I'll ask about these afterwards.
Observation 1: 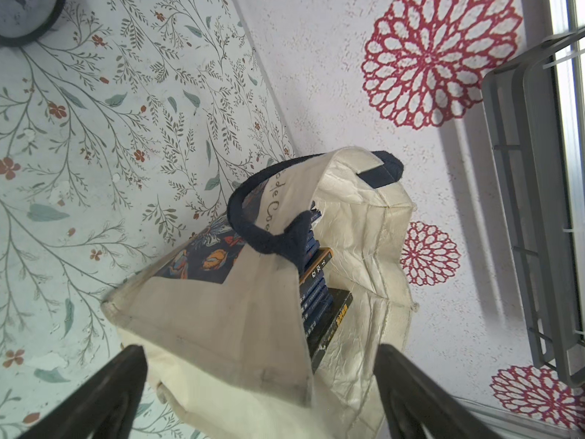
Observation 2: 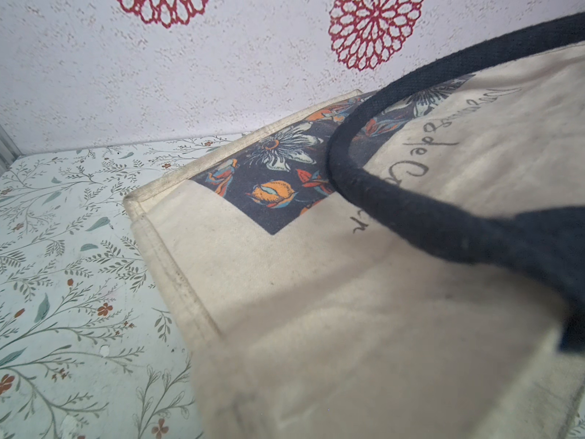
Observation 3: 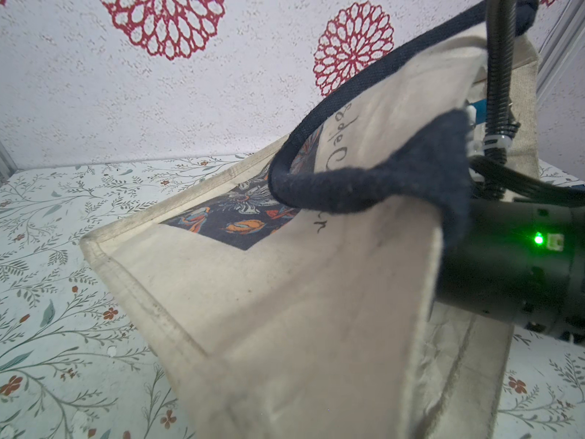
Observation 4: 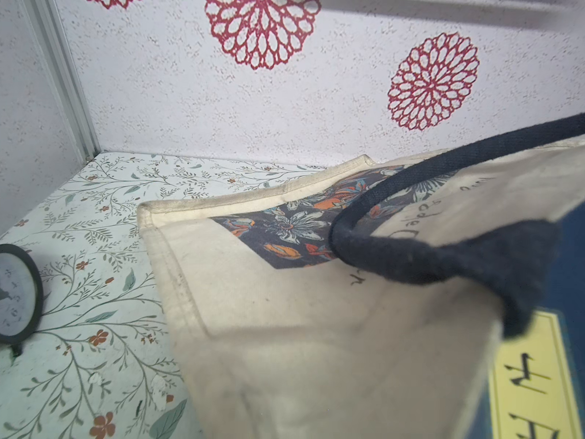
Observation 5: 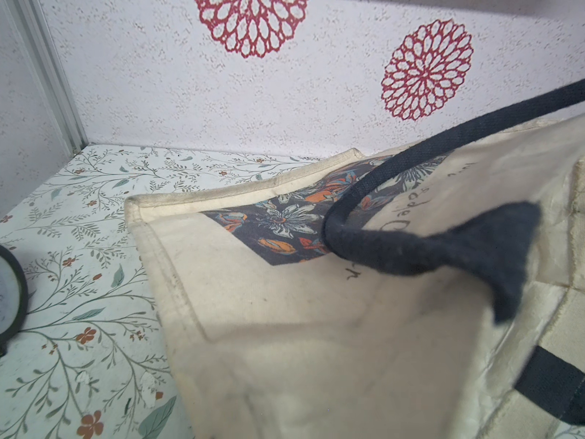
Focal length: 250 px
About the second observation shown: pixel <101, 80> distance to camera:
41.0 cm
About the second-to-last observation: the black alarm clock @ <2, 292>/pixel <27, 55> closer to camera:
The black alarm clock @ <2, 292>
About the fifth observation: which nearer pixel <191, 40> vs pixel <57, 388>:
Pixel <57, 388>
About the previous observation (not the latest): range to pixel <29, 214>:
32.0 cm
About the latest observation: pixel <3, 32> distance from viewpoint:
33.7 cm
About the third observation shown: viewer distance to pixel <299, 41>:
47.1 cm
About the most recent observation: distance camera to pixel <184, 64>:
45.0 cm
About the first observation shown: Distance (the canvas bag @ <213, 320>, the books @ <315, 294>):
19.1 cm
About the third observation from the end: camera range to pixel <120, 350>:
22.8 cm
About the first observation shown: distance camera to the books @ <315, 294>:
35.1 cm
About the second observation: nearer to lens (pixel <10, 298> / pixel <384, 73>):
Pixel <10, 298>
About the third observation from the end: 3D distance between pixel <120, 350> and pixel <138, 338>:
1.8 cm
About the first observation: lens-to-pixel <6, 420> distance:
19.0 cm
